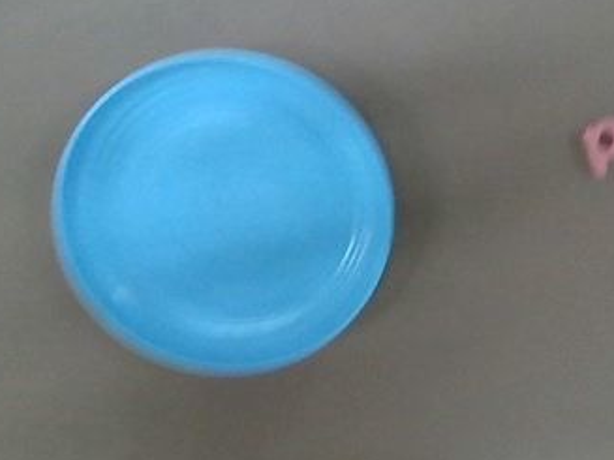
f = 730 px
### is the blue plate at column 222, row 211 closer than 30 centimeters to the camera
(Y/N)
N

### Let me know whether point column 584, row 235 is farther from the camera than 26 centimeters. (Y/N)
Y

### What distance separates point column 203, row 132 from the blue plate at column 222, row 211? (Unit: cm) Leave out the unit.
5.0

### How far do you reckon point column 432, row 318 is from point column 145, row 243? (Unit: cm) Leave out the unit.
19.3

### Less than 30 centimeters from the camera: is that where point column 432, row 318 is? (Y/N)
N

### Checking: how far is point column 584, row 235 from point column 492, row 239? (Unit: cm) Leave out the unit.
6.2

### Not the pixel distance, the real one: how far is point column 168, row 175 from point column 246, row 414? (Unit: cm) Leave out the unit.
17.5

